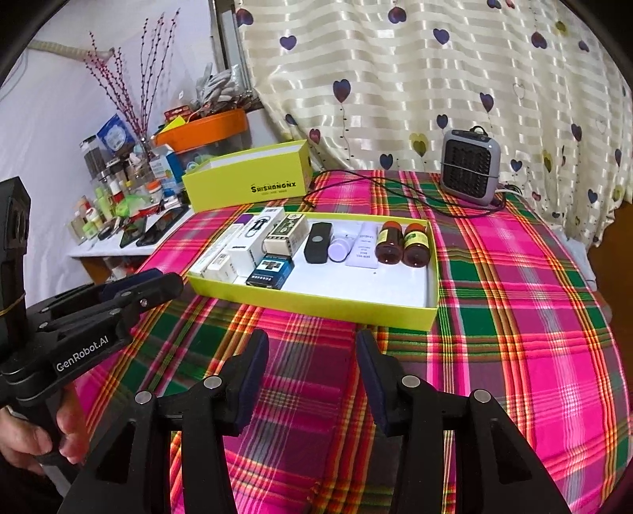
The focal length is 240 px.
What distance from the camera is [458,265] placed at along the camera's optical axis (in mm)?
266

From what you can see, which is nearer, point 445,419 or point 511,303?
point 445,419

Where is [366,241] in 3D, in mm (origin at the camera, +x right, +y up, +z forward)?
(63, 36, 292)

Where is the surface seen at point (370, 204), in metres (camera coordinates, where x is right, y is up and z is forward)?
(0.099, 0.119, 0.415)

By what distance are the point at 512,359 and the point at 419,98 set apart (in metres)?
0.667

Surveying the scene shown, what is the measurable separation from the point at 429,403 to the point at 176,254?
43.4 centimetres

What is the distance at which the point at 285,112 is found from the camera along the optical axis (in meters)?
0.603

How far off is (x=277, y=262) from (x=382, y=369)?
215 millimetres

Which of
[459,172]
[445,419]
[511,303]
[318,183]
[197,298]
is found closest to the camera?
[445,419]

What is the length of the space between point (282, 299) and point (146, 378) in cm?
18.0

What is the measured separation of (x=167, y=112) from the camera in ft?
1.620

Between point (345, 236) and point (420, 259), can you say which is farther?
point (345, 236)

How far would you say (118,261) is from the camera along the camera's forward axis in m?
0.701

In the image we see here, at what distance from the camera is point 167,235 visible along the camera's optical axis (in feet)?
1.501

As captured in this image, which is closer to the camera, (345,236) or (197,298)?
(197,298)

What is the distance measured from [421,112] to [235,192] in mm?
547

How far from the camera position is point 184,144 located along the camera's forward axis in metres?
0.564

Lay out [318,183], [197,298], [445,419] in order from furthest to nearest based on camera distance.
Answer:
[318,183] > [197,298] > [445,419]

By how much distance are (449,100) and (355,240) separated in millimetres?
560

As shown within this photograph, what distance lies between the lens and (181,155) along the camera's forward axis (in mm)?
606

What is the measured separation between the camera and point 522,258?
0.834 ft

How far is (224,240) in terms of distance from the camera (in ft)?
1.020

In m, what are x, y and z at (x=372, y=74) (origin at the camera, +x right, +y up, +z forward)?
(0.144, 0.491, 0.447)
